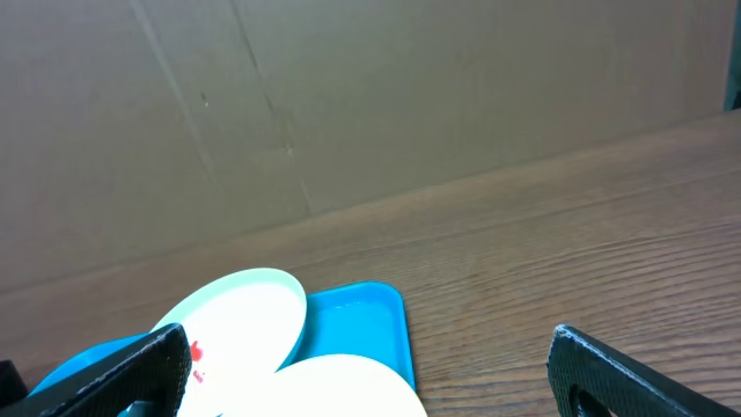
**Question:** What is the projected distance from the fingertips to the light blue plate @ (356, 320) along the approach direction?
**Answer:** 23 cm

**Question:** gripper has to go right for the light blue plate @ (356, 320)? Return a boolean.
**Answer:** False

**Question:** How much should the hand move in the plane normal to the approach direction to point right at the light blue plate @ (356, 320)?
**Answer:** 1 cm left / 19 cm down

